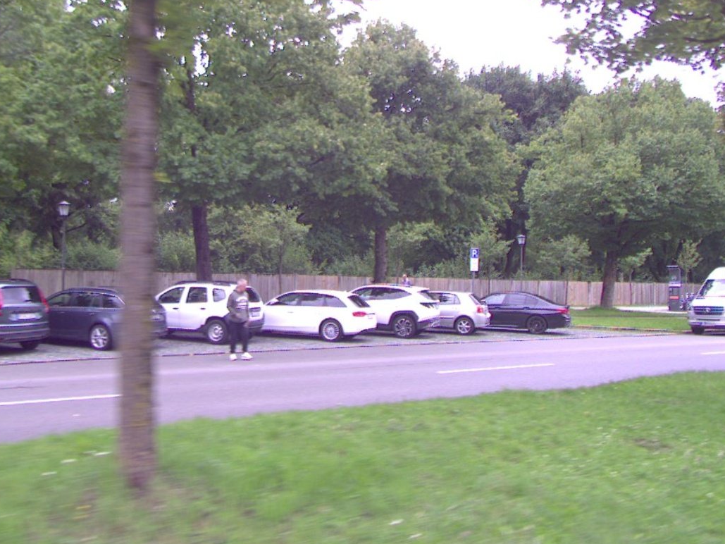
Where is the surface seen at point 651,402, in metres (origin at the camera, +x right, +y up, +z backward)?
(2.91, -1.30, -7.69)

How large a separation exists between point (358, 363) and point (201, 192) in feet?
30.4

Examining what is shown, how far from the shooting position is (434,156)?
78.8 ft

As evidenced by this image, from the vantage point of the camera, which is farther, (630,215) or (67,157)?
(630,215)

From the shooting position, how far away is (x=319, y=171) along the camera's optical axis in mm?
20422

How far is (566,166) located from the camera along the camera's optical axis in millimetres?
35191

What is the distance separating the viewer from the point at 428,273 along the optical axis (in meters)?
46.0

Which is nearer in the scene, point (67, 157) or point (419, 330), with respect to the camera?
point (67, 157)

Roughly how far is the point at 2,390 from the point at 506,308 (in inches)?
809

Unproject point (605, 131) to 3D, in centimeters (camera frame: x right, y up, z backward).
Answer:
(1263, 715, -3929)

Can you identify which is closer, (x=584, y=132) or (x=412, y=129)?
(x=412, y=129)

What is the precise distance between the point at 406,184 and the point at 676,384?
17.3 m

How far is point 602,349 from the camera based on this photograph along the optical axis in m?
17.4

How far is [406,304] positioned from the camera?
73.6 feet

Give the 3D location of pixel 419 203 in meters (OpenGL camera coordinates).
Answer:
(2.21, 2.66, -28.79)

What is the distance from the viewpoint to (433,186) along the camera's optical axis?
25125 mm

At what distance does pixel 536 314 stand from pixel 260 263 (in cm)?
1701

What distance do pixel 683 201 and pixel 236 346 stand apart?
2734 cm

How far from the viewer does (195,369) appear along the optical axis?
38.4ft

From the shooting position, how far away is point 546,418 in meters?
6.57

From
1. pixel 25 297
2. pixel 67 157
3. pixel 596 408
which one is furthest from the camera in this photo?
pixel 67 157

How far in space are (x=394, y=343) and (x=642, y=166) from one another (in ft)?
73.7

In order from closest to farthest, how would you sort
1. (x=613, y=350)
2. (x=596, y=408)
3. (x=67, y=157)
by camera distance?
(x=596, y=408) → (x=613, y=350) → (x=67, y=157)
